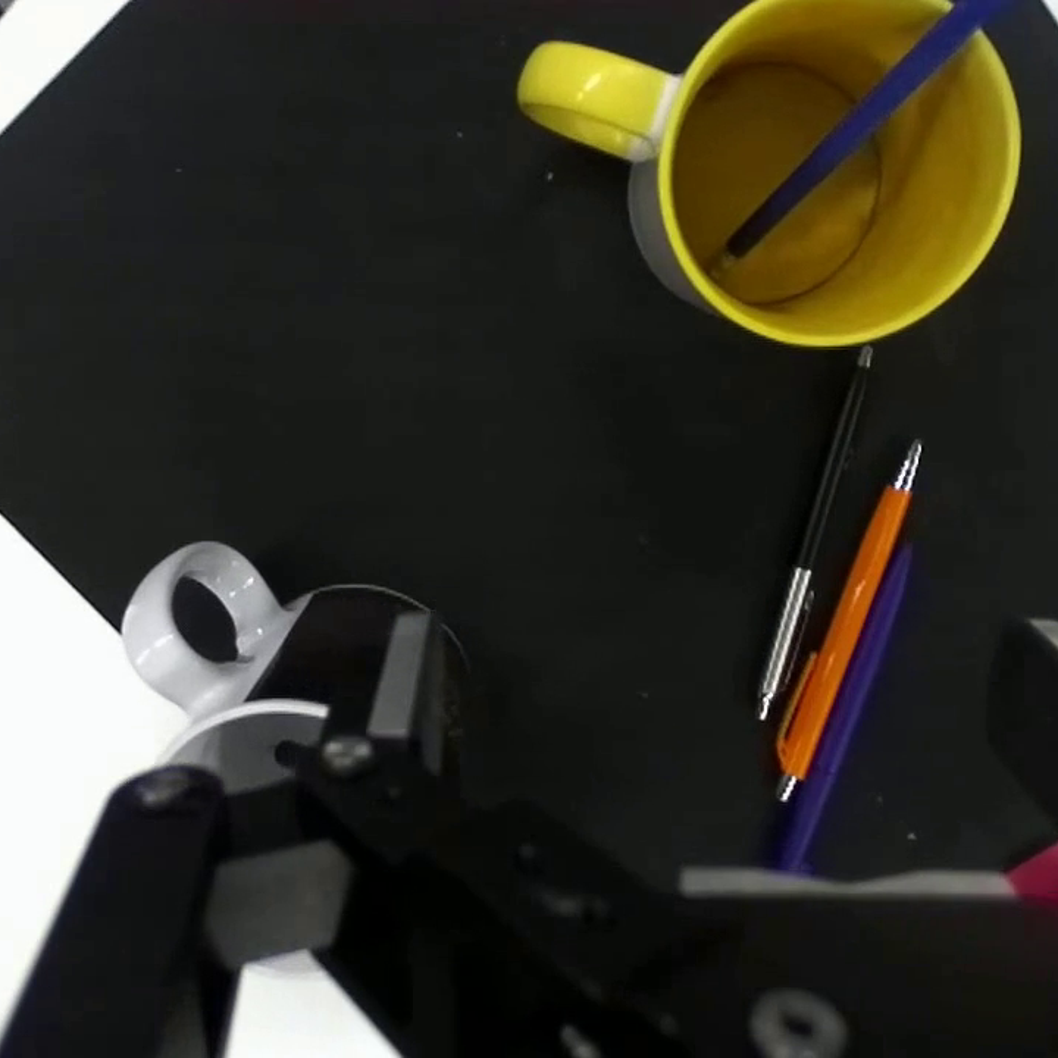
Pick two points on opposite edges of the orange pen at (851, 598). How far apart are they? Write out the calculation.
True size ≈ 13.7 cm
Edges: (777, 792), (912, 443)
Size in pixels = √((912 − 777)² + (792 − 443)²) = 374 px
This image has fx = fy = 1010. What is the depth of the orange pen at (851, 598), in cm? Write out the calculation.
Distance = focal length × true size ÷ size in pixels = 1010 × 13.7 ÷ 374 = 37.0 cm
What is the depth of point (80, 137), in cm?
32.7
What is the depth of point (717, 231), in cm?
32.0
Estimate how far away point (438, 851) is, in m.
0.095
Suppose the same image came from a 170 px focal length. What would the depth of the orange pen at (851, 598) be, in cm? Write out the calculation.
Distance = focal length × true size ÷ size in pixels = 170 × 13.7 ÷ 374 = 6.2 cm
